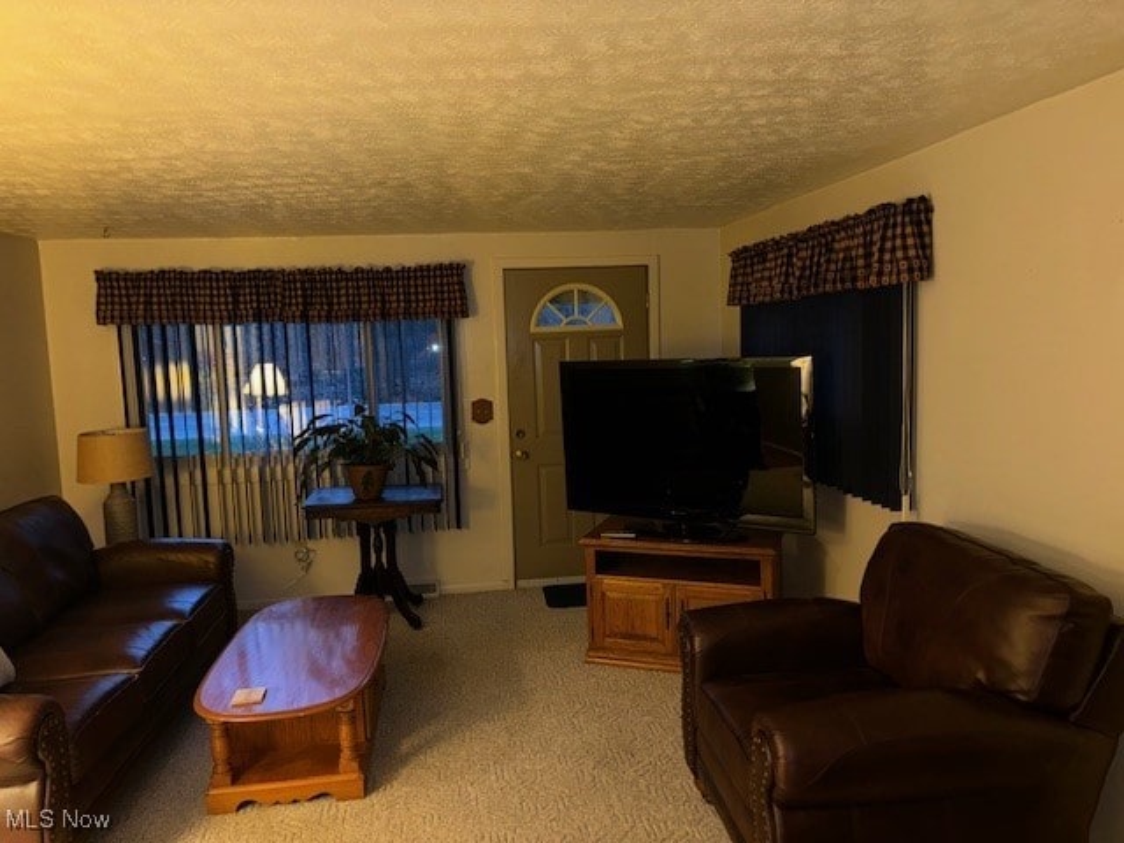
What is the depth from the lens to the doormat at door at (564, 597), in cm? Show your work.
Opposite edges: (543, 597), (586, 594)
True size across the line of sight ≈ 25.8 cm
Size in pixels = √((586 − 543)² + (597 − 594)²) = 43 px
Focal length ≈ 770 px
Distance = focal length × true size ÷ size in pixels = 770 × 25.8 ÷ 43 = 462.0 cm
